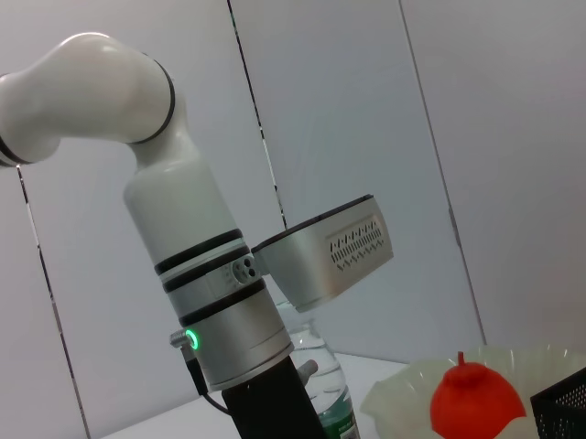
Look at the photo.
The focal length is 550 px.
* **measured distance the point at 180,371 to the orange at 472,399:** 55.4 centimeters
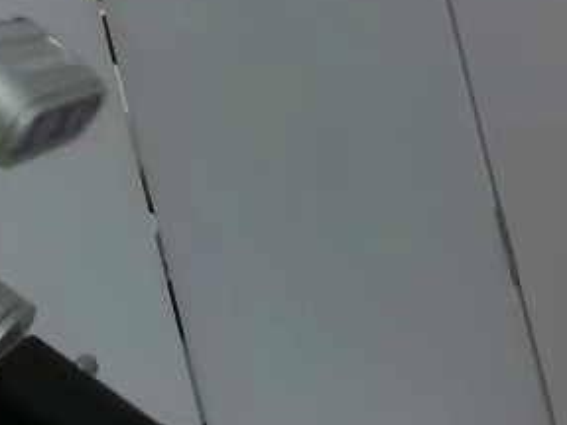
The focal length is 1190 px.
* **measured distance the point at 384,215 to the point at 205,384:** 31.6 centimeters
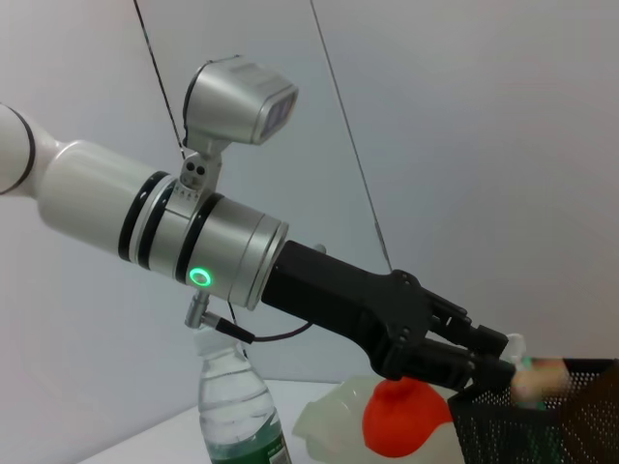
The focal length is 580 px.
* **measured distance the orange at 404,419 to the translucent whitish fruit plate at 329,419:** 9.0 centimeters
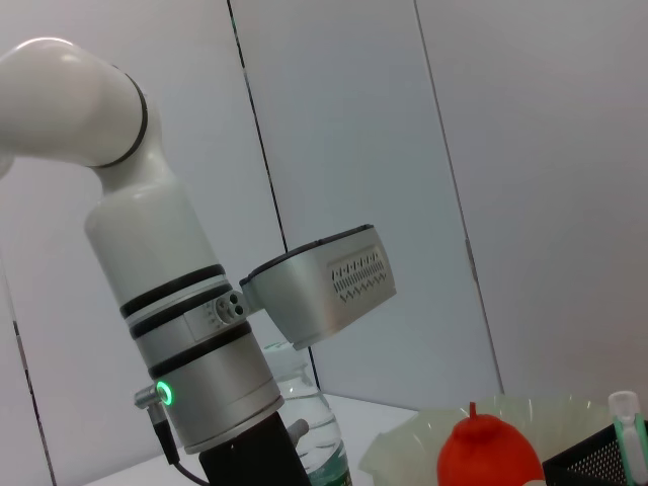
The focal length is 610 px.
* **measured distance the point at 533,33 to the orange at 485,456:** 36.5 centimeters
